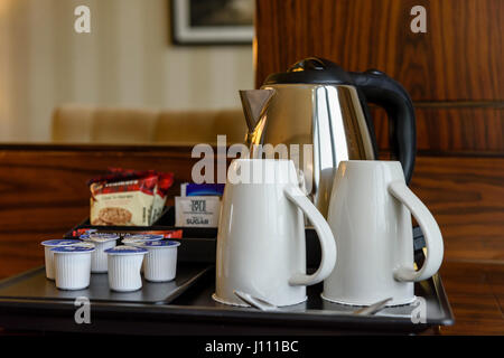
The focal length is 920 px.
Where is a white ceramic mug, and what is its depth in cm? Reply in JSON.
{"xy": [267, 235], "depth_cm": 76.5}
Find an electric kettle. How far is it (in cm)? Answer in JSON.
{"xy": [327, 120], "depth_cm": 89.3}
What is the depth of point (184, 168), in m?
1.202
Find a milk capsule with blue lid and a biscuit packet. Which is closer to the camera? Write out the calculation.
Milk capsule with blue lid: at (124, 267), depth: about 80.7 cm
Biscuit packet: at (122, 198), depth: about 100.4 cm
Comparison: 80.7 < 100.4
Closer: milk capsule with blue lid
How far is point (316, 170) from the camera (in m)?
0.882
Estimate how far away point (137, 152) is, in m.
1.215
